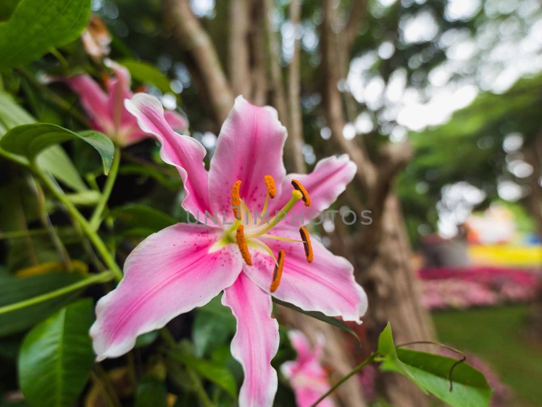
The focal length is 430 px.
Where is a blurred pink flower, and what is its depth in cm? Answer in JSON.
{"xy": [113, 106], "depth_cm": 36.8}
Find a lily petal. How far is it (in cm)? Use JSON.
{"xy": [162, 285], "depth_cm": 23.5}
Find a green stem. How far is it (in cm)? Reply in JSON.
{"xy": [81, 222], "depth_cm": 30.7}
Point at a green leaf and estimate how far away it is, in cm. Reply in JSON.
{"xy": [57, 360], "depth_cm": 29.4}
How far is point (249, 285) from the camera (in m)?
0.265
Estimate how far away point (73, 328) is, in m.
0.302
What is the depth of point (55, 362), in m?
0.294
